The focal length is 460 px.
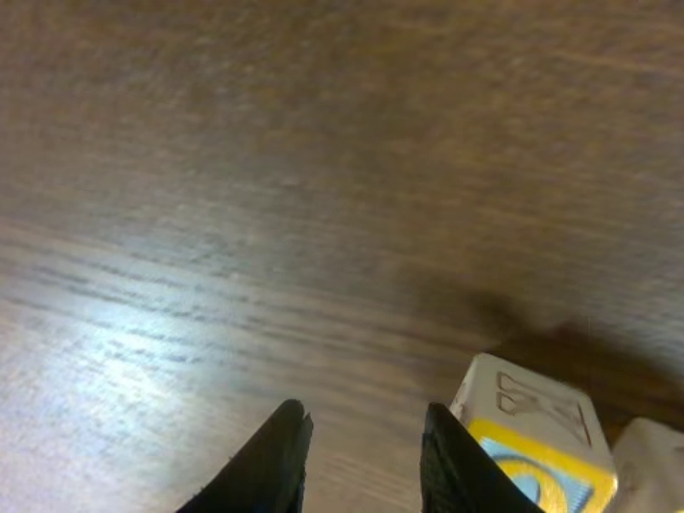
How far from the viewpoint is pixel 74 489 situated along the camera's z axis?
0.18 meters

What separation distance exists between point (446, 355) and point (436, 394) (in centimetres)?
1.2

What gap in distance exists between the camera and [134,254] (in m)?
0.14

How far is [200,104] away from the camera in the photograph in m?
0.13

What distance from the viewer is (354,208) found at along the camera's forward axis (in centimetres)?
11.9

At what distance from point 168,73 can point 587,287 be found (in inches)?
4.76

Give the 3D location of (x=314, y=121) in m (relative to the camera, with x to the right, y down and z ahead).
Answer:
(-0.007, -0.034, 0.117)

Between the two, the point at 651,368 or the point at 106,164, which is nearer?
the point at 651,368

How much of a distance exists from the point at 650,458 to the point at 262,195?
0.11 metres

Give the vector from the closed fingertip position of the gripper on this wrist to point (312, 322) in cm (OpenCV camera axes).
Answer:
(-1.2, -1.6, 3.6)

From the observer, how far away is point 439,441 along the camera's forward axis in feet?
0.25

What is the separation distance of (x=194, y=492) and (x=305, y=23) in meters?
0.15

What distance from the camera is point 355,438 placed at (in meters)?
0.14

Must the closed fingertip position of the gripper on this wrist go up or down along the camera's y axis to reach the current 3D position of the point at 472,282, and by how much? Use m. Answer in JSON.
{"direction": "up", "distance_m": 0.028}

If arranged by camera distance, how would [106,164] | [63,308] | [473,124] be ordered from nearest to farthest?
1. [473,124]
2. [106,164]
3. [63,308]

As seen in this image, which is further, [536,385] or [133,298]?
[133,298]

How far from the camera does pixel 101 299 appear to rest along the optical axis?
15.4 centimetres

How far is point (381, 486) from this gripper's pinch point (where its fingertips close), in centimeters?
5.6

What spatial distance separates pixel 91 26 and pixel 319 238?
8.8 cm

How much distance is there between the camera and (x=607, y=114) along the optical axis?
0.10 m

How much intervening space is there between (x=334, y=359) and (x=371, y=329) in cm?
1.5

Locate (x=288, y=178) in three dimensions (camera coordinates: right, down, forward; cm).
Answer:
(-1.4, -2.1, 12.3)

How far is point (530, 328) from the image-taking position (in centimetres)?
11.2

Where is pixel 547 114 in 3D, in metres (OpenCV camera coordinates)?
(0.046, -0.031, 0.100)

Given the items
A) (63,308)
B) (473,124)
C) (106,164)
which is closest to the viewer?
(473,124)

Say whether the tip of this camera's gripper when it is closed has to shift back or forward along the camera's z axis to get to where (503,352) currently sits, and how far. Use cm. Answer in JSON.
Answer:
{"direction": "forward", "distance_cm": 2.1}
